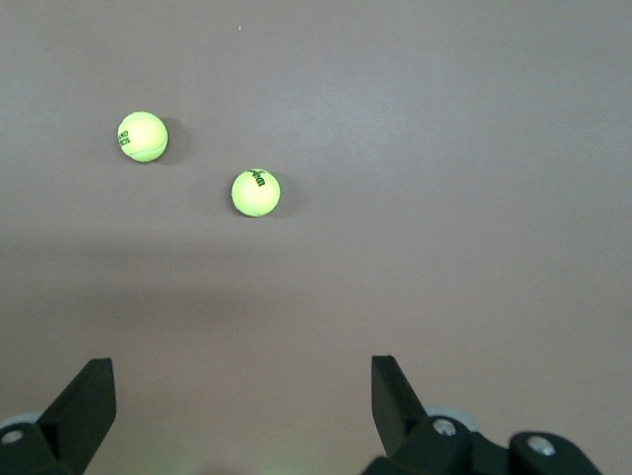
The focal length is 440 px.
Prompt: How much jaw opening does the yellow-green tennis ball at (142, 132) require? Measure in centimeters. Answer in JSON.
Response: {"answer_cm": 6.5}

